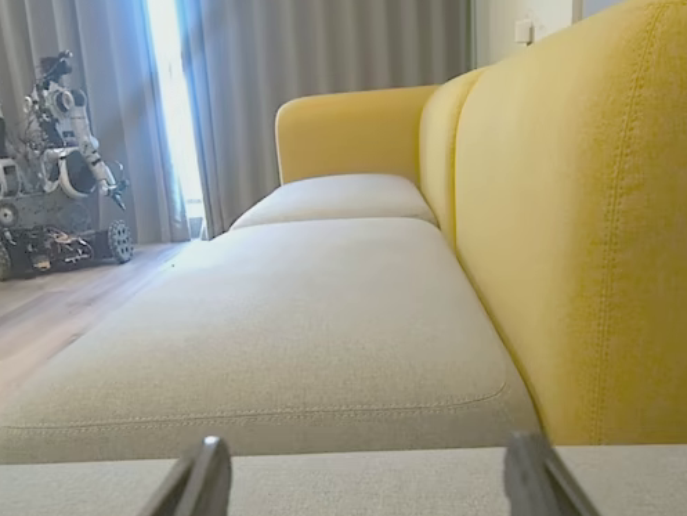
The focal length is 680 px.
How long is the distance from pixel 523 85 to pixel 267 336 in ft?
1.447

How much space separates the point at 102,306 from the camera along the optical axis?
253.8 cm

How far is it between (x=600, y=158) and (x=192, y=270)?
77.6cm

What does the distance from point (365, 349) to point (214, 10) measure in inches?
130.59

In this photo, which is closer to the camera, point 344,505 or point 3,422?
point 344,505

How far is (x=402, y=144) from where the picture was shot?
2.853 m

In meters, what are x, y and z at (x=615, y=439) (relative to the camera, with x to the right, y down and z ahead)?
(0.236, 0.154, 0.565)

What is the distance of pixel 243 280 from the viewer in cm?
104.6

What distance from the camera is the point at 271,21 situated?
3.692m

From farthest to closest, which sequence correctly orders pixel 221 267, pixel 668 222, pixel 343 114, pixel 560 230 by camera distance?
pixel 343 114, pixel 221 267, pixel 560 230, pixel 668 222

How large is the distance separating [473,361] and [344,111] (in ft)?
7.667

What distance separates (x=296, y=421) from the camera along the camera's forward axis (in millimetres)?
616

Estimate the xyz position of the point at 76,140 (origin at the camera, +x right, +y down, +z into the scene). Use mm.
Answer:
(-1250, -536, 3403)

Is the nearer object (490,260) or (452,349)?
(452,349)

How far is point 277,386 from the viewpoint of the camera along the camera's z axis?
64.6cm

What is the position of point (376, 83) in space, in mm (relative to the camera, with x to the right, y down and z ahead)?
(174, -865, 3725)

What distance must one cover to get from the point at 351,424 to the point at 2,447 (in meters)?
0.340

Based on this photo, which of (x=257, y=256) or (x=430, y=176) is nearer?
(x=257, y=256)

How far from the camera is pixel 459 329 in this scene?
0.788 m

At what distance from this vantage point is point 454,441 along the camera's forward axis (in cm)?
61.1

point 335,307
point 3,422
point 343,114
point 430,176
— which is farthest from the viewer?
point 343,114

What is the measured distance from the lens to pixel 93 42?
371.5cm

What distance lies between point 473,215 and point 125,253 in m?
2.580
